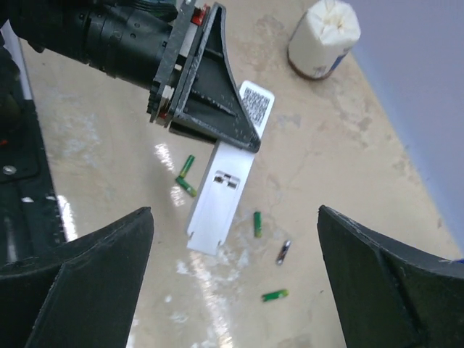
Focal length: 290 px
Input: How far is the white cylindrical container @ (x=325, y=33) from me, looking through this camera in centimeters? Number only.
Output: 53.6
